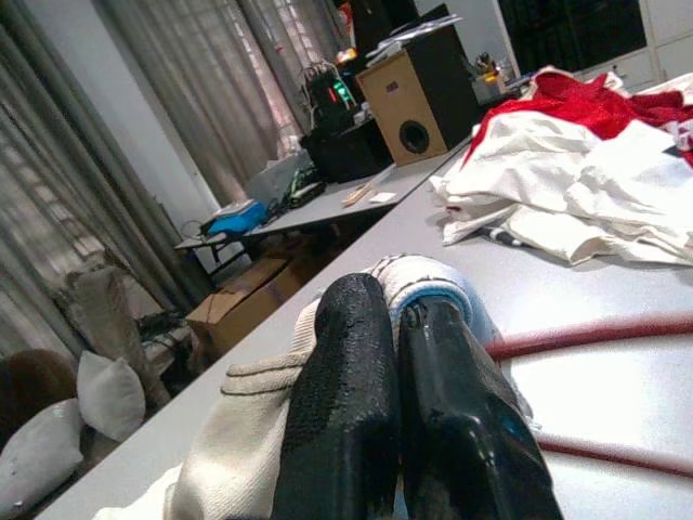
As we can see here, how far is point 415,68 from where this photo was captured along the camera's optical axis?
118.6cm

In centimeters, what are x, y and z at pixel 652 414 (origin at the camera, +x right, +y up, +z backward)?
(22.3, -11.6, -31.6)

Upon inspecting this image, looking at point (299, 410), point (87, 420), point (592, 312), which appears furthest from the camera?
point (87, 420)

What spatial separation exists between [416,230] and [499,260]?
0.843ft

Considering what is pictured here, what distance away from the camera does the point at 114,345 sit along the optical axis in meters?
1.25

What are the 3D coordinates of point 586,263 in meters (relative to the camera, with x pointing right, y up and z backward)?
(0.282, -0.008, -0.515)

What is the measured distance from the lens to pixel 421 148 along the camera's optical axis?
51.86 inches

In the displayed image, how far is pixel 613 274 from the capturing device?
47.6 cm

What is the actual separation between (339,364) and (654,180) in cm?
58.5

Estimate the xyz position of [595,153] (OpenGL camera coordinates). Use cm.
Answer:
(33.9, 14.3, -59.6)

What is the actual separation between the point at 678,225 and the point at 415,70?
890 millimetres

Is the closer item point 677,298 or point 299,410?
point 299,410

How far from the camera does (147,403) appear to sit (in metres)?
1.20

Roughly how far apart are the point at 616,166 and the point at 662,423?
0.36m

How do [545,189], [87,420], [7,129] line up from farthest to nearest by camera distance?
[7,129], [87,420], [545,189]

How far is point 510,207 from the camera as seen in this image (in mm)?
666

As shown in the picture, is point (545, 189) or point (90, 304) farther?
point (90, 304)

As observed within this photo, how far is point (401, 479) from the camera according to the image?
0.07 meters

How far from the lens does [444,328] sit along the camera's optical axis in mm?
75

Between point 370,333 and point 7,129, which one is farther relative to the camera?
point 7,129

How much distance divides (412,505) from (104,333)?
140.7 centimetres

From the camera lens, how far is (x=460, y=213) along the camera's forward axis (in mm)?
742

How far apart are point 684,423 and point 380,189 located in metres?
1.01
